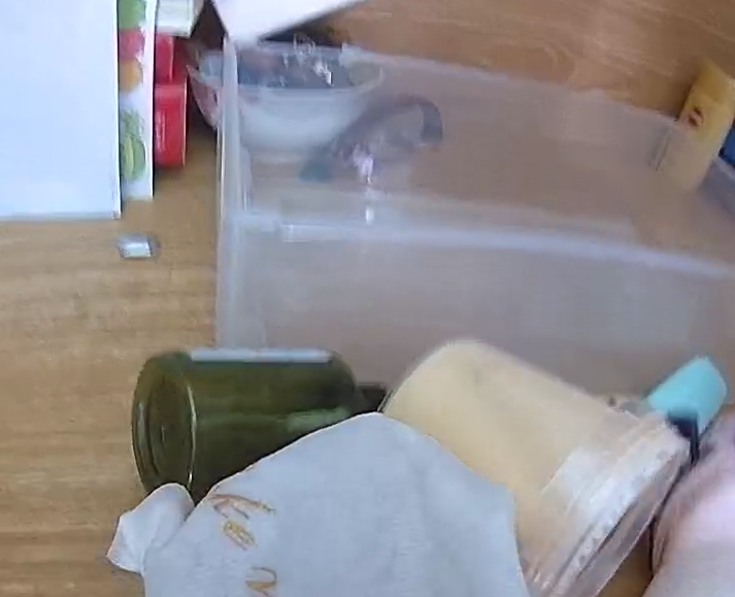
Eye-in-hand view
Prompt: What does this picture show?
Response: A wooden surface holds a clear plastic bin, with a dark green glass container lying on its side, a tilted cream-coloured tub and a pale cloth in front of it.

Prompt: Can you tell how far the surface at x=579, y=530 is from the camera?
Response: Around 0.115 m.

Prompt: Given 0.2 m, is the green bottle near x=223, y=416 nearer the camera than that? Write 1 for yes and 0 for no.
Response: 1

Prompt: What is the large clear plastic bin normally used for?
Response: Storing and organising items

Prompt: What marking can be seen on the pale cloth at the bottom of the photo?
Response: It has golden-brown, handwriting-style lettering on it.

